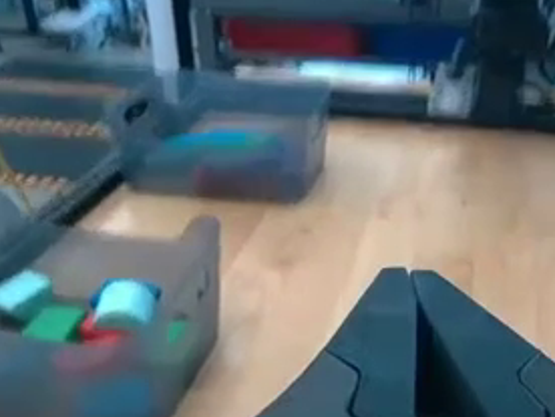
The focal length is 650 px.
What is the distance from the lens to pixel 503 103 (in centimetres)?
73.8

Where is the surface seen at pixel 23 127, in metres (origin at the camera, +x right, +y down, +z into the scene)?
(-1.159, -0.373, 3.130)

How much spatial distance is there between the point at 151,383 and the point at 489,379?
0.313m

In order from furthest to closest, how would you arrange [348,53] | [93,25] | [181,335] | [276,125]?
[93,25] > [348,53] > [276,125] > [181,335]

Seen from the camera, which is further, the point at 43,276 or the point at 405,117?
the point at 405,117

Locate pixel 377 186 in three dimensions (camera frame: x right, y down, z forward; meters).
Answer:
(0.100, -0.022, 0.637)

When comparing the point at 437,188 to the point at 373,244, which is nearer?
the point at 373,244

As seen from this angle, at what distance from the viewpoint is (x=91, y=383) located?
13.48 inches

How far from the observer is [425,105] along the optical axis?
0.784 meters

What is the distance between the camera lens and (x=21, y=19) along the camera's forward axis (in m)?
4.539

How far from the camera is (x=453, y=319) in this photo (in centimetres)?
8.3

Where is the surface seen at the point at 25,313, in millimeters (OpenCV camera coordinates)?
(-171, 71, 467)

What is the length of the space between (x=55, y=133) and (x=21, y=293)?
8.903ft

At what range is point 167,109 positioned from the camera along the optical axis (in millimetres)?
744

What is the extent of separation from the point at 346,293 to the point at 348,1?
2.080 meters

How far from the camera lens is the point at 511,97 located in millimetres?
732

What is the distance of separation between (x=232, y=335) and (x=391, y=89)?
49.5 centimetres

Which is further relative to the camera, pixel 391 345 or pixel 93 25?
pixel 93 25

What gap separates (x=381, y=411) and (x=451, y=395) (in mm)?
15

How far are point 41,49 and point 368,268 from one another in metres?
4.326

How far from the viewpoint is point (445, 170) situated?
661 mm

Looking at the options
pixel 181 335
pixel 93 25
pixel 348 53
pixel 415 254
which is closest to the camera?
pixel 181 335

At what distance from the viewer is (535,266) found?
499mm
